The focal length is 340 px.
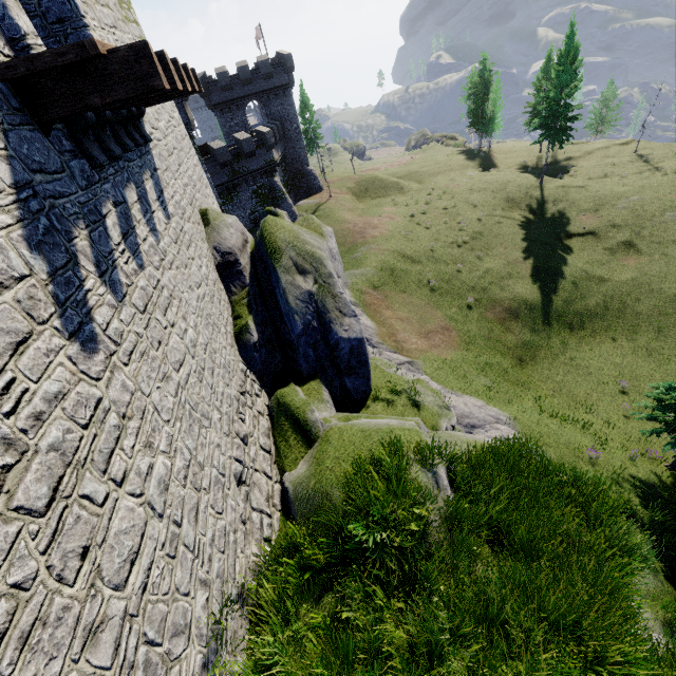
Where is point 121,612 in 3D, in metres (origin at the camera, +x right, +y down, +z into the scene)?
(-2.16, 2.74, 3.38)

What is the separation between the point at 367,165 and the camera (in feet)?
234

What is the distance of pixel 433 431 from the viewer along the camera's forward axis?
1245cm

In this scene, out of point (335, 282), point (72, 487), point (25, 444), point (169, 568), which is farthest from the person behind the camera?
point (335, 282)

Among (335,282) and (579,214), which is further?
(579,214)

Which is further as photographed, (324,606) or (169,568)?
(324,606)

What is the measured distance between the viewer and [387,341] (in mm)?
22922

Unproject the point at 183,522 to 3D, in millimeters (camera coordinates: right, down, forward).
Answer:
(-2257, 2688, 4930)

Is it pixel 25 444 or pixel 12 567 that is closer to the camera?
pixel 12 567

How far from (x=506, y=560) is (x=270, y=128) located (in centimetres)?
4417

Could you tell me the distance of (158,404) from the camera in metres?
5.32

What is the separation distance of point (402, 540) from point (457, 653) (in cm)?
154

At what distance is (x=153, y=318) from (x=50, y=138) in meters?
2.88

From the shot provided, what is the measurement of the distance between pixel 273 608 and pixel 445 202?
43986 millimetres

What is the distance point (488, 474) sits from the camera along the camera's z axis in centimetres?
777

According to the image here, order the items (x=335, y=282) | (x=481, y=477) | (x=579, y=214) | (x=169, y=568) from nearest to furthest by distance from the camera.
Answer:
(x=169, y=568) < (x=481, y=477) < (x=335, y=282) < (x=579, y=214)

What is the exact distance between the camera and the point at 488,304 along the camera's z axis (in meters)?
28.7

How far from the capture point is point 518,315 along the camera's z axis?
28.0 metres

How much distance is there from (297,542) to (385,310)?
20420 mm

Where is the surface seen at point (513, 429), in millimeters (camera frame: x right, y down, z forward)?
(8829, 4587, 16969)

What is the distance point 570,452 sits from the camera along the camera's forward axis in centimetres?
1622

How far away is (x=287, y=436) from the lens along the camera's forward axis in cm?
981

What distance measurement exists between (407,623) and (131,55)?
8.78 metres
